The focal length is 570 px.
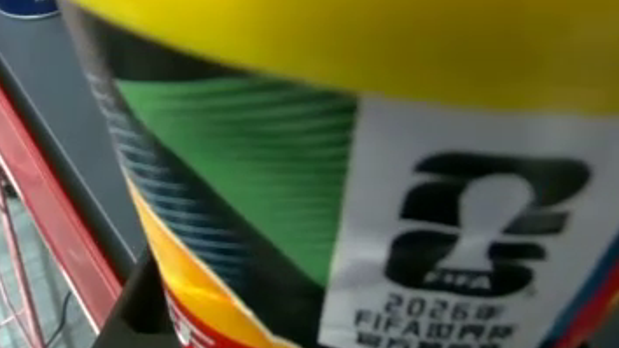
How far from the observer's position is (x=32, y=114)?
1.019 feet

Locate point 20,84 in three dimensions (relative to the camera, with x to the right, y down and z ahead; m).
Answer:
(-0.164, -0.050, 0.320)

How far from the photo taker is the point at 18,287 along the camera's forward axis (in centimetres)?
121.0

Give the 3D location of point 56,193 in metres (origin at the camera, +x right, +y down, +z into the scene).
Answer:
(-0.126, 0.010, 0.282)

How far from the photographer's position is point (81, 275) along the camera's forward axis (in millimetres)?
274

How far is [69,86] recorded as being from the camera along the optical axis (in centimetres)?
32.0

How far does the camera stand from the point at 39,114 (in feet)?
1.008

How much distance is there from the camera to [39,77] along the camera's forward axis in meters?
0.323

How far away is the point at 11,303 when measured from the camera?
1.184m

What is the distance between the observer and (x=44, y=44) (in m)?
0.340

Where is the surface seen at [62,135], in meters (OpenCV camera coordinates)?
(-0.130, -0.020, 0.299)

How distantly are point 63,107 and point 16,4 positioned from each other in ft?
0.278

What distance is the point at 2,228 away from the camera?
1271 millimetres
